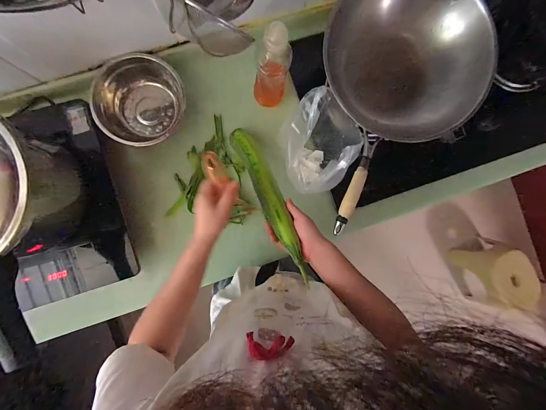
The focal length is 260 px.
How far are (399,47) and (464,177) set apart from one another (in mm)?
1320

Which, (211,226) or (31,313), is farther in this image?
(31,313)

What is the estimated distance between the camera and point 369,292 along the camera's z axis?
0.449 metres

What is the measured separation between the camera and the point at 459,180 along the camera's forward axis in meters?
1.538

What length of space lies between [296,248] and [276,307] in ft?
0.346

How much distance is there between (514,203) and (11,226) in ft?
6.175

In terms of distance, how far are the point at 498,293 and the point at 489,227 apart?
1.244 ft

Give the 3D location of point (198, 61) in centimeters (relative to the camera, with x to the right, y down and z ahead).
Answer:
(-16.6, -32.2, 59.1)

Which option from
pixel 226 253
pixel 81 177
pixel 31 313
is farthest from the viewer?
pixel 226 253

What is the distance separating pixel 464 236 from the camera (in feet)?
5.249

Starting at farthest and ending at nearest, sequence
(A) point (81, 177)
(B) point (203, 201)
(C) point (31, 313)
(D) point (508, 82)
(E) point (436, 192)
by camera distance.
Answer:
(E) point (436, 192) → (D) point (508, 82) → (A) point (81, 177) → (C) point (31, 313) → (B) point (203, 201)

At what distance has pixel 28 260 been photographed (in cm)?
54.8

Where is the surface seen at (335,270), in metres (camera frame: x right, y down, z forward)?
(0.111, 0.116, 0.468)

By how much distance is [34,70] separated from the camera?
20.80 inches

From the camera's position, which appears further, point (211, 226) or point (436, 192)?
point (436, 192)

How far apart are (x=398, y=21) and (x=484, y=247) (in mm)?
1561

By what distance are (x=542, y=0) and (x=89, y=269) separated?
4.198 feet

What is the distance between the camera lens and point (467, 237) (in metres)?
1.590

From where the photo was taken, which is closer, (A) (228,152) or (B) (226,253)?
(A) (228,152)

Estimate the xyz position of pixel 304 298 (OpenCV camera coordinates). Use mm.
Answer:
(52, 156, 437)

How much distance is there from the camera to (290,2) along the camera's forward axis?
58.8 cm

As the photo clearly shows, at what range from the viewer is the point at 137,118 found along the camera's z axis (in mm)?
611

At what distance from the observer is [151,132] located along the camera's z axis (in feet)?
2.043
